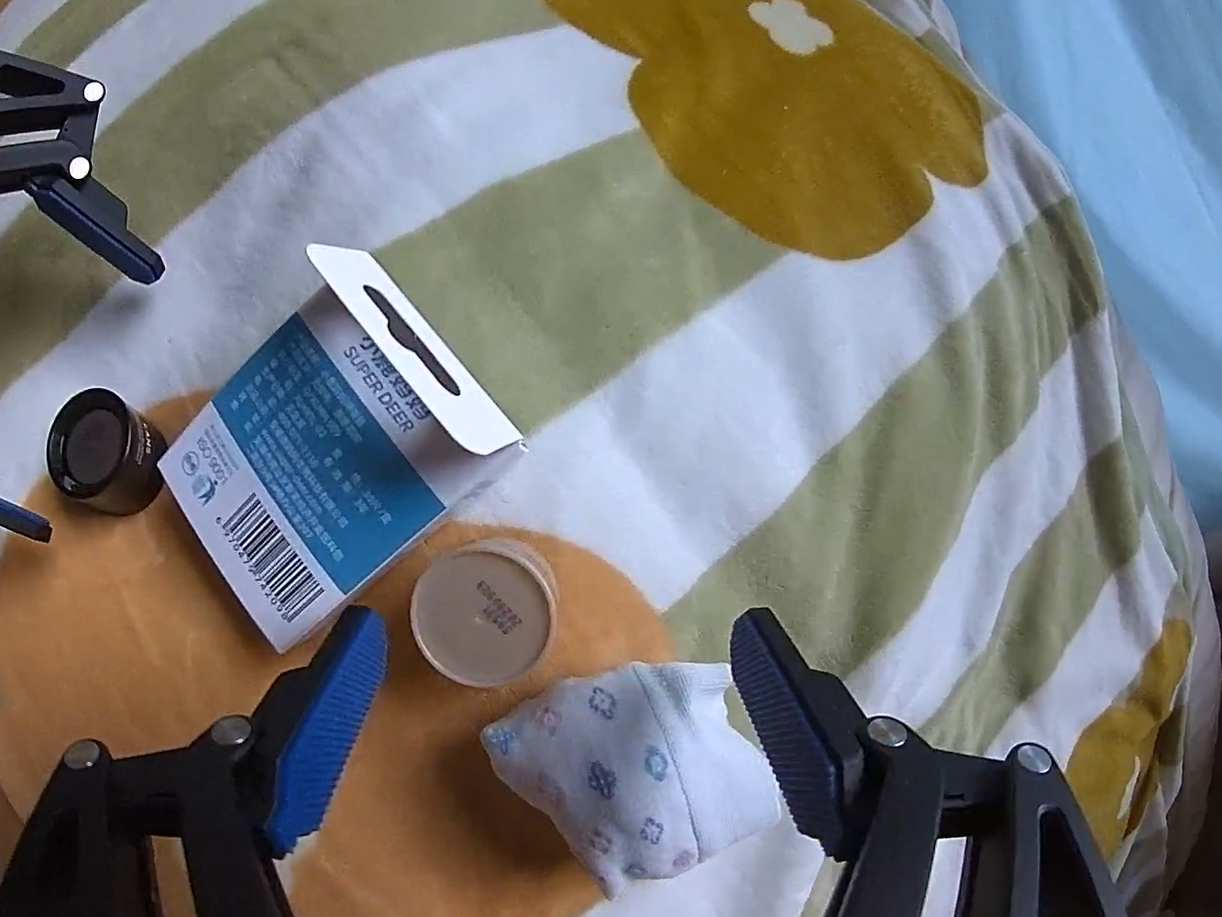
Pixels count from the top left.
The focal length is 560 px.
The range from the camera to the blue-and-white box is 12.9 cm.
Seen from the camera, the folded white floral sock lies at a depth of 11.6 cm.
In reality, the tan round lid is 3.5 cm wide.
